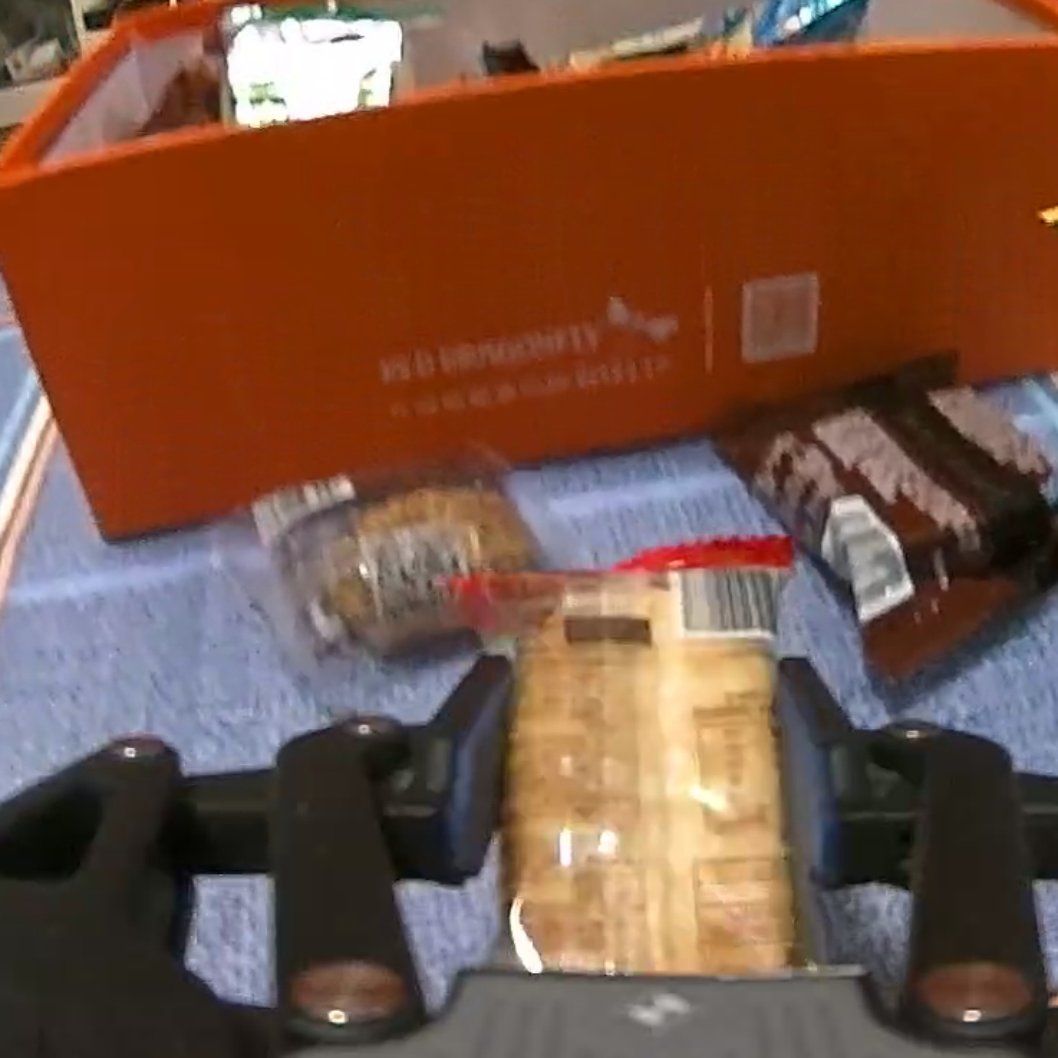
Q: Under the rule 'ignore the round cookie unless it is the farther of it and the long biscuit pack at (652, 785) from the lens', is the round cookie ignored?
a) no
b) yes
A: a) no
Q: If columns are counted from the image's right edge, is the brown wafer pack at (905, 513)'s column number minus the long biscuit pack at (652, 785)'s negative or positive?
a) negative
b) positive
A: a) negative
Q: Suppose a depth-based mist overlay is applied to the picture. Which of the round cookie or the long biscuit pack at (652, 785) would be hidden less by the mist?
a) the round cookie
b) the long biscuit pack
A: b) the long biscuit pack
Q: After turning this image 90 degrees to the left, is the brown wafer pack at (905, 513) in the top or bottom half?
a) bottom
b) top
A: b) top
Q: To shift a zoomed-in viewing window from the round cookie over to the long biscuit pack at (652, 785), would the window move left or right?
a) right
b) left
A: a) right
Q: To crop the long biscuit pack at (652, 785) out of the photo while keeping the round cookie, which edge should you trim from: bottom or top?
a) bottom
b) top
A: a) bottom
